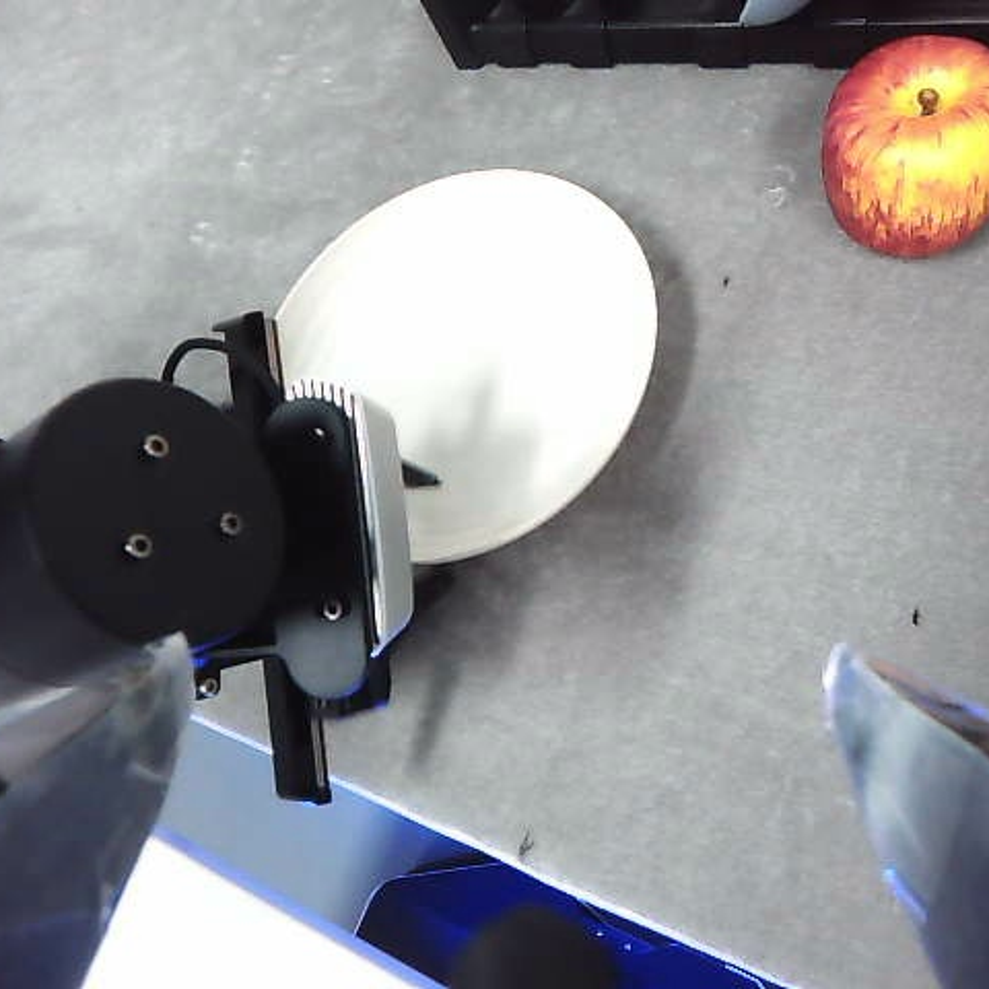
Compared to the apple, does the plate seen at 485,303 lie to the left or the right in this wrist-camera image?
=> Left
Compared to the plate seen at 485,303, which way vertically is the apple in the image, down or up?
=> Up
